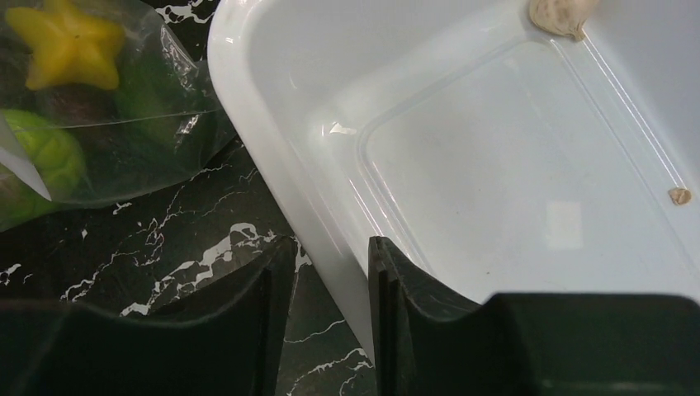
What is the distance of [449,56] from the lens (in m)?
0.295

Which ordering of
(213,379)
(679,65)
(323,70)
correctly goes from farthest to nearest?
(679,65), (323,70), (213,379)

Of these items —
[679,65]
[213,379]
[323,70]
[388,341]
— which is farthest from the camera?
[679,65]

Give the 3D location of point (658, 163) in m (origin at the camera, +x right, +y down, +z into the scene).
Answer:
(0.263, -0.032, 0.302)

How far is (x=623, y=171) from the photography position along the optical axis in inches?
11.82

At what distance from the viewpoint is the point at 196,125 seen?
0.871 ft

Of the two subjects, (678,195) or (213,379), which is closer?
(213,379)

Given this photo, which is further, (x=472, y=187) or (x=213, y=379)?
(x=472, y=187)

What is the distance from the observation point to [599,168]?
0.299 m

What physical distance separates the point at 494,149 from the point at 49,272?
14.42 inches

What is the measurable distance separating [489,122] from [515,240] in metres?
0.100

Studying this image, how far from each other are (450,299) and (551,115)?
0.279 m

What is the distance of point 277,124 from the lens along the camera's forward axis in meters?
0.145

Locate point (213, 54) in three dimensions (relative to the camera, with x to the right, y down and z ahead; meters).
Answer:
(-0.055, -0.059, 0.143)

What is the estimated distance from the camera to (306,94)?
248 millimetres

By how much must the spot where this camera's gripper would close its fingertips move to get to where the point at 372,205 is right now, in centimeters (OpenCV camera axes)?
(2.6, -1.4, 13.8)

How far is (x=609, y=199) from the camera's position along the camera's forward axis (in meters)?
0.299

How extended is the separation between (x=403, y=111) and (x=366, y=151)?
1.75 inches

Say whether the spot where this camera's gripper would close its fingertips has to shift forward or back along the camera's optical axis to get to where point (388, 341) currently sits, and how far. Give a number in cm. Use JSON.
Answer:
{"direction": "back", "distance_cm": 6.3}

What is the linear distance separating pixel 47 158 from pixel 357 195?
0.205m

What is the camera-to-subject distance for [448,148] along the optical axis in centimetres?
29.3

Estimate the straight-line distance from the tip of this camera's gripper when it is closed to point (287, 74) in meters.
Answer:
0.110

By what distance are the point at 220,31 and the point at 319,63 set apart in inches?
3.63

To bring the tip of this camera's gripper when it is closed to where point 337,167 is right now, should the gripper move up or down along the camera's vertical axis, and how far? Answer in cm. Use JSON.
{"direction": "up", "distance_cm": 4.4}

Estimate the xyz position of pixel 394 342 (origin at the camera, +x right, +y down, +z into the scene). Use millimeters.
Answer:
(10, 31, 77)

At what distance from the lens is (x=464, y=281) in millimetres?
289
